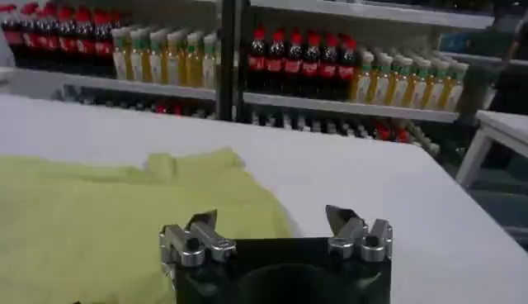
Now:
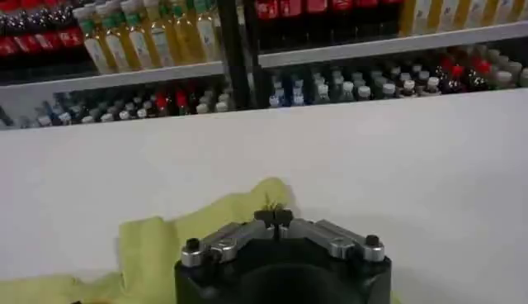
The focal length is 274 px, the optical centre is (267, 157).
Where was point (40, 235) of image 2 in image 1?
[105, 154]
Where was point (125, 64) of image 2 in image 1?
[140, 76]
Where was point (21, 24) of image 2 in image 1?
[67, 30]
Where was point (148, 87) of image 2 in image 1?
[151, 99]
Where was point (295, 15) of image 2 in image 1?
[275, 70]
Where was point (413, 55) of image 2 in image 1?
[358, 118]
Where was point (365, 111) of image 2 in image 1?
[290, 135]
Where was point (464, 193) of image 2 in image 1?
[315, 172]
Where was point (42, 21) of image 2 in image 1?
[85, 31]
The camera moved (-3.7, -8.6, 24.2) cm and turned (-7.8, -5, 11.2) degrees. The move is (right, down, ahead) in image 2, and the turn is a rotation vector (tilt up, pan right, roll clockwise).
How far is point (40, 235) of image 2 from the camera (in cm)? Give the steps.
Same point in image 1: (105, 154)
Lens distortion: small
With the camera's turn undone = (105, 154) rotated by (7.8, 5, -11.2) degrees = (134, 146)
Disparity in x = 134 − 40 = 94 px
Pixels from centre = 134 − 267 = -133 px
Depth = (focal length × move right − pixels from centre × move ahead) ÷ disparity = (274 × (-3.7) − (-133) × 24.2) ÷ 94 = (-1013.8 − (-3218.6)) ÷ 94 = 2204.8 ÷ 94 = 23.5 cm
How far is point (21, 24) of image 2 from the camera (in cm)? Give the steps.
Same point in image 1: (67, 30)
Lens distortion: small
With the camera's turn undone = (67, 30) rotated by (7.8, 5, -11.2) degrees = (67, 32)
Disparity in x = 67 − 21 = 46 px
Pixels from centre = 67 − 267 = -200 px
Depth = (focal length × move right − pixels from centre × move ahead) ÷ disparity = (274 × (-3.7) − (-200) × 24.2) ÷ 46 = (-1013.8 − (-4840)) ÷ 46 = 3826.2 ÷ 46 = 83.2 cm
